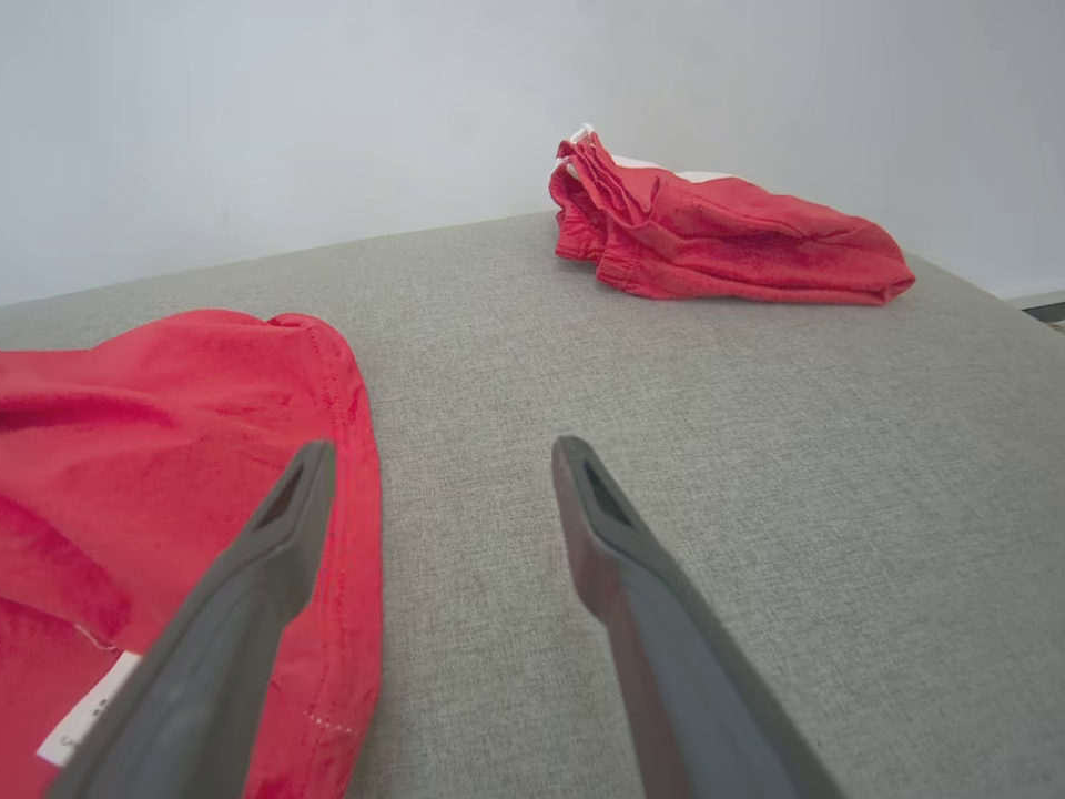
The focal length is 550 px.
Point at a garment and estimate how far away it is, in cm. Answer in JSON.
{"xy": [687, 234], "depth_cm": 27.0}
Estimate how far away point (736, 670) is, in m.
0.065
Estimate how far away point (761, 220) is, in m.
0.261
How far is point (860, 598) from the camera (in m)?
0.158
